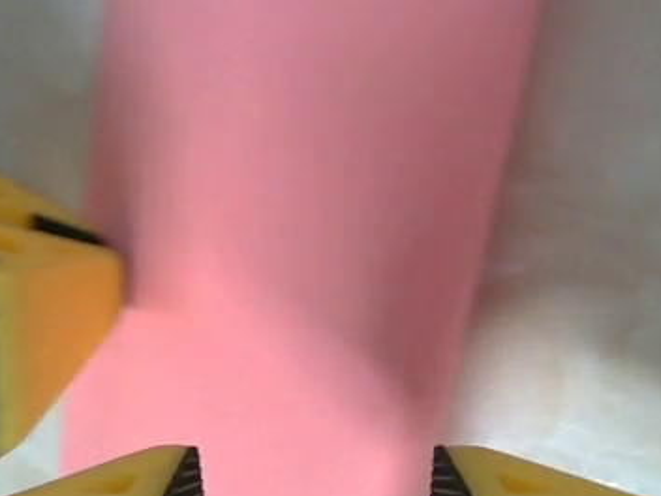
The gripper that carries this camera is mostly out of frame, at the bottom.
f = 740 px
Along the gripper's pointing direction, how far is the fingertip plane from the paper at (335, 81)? 5.6 cm
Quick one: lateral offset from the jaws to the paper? Right: 0.3 cm
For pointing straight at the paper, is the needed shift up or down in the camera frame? Up
